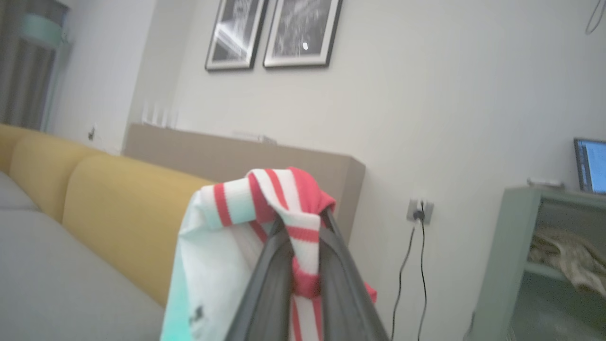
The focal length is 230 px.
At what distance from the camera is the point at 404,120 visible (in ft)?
3.238

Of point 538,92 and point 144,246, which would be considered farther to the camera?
point 538,92

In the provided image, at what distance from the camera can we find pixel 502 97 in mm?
850

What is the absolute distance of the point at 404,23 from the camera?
3.345 feet

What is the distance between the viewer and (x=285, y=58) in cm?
125.9

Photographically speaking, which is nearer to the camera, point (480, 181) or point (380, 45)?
point (480, 181)

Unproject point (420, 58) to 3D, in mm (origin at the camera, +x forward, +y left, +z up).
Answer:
(982, -504, 529)

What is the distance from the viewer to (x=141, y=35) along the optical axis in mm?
1536

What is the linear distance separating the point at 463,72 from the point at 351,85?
457mm

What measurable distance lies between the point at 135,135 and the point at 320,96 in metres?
1.035

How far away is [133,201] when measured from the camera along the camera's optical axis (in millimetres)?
747

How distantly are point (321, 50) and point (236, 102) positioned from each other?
561 millimetres

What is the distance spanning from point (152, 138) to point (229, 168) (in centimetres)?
55.4

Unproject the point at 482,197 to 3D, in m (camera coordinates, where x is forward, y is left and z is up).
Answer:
(0.849, -0.669, -0.063)

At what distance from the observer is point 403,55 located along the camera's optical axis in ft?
3.313

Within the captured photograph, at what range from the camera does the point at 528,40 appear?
825mm

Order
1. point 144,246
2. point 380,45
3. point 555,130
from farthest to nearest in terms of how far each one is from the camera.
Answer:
point 380,45
point 555,130
point 144,246

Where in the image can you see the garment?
(227,204)
